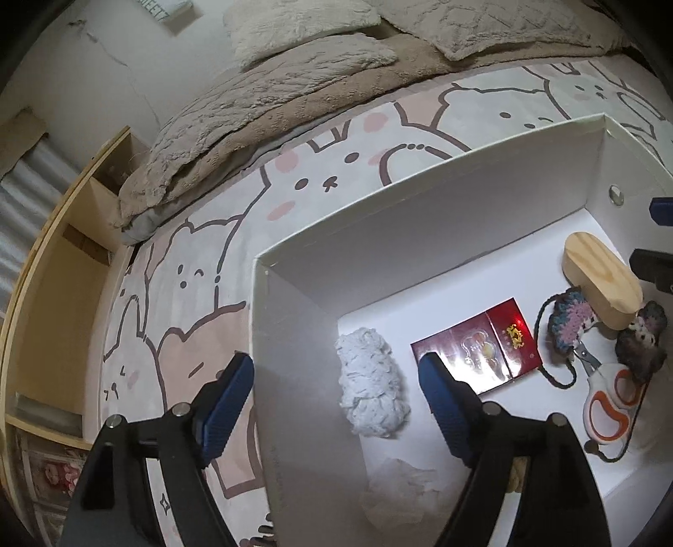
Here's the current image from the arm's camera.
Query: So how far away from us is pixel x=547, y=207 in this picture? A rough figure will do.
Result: 155 millimeters.
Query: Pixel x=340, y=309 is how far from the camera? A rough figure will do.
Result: 232 millimeters.
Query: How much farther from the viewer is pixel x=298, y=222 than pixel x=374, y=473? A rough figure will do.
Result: 171 millimeters.
